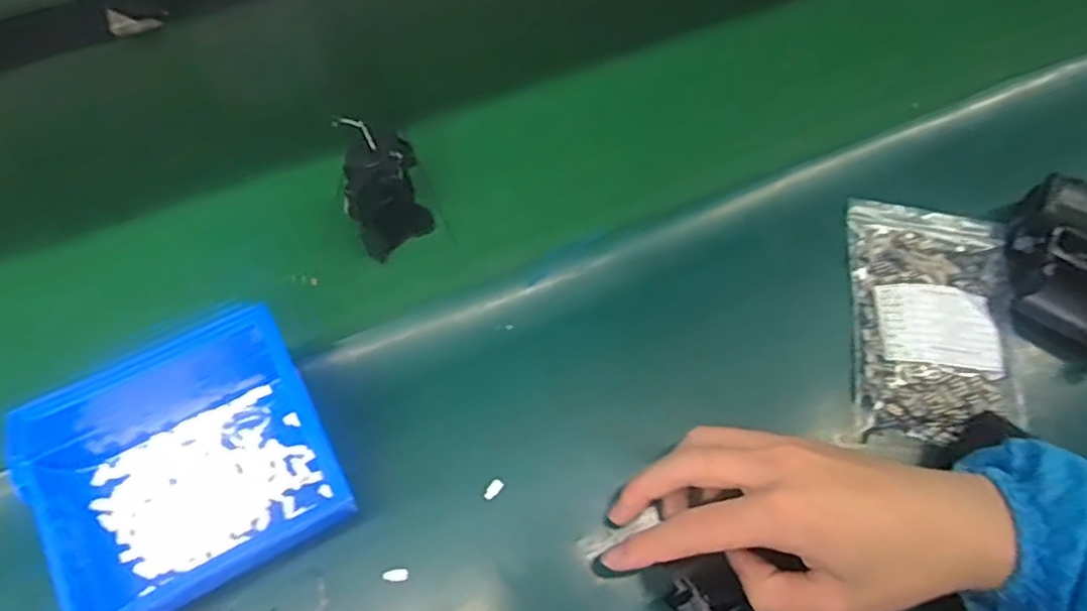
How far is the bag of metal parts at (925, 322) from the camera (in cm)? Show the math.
Endpoints: (932, 209), (932, 447)
Physical size ~ 14.2 cm
Size in the image = 447 - 209 = 238 px
Focal length ~ 700 px
Distance from the camera = focal length * physical size / size in the image = 700 * 14.2 / 238 = 41.8 cm
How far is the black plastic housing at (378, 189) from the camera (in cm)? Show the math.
Endpoints: (342, 116), (384, 262)
Physical size ~ 9.3 cm
Size in the image = sqrt((384 - 342)**2 + (262 - 116)**2) = 152 px
Distance from the camera = focal length * physical size / size in the image = 700 * 9.3 / 152 = 42.8 cm
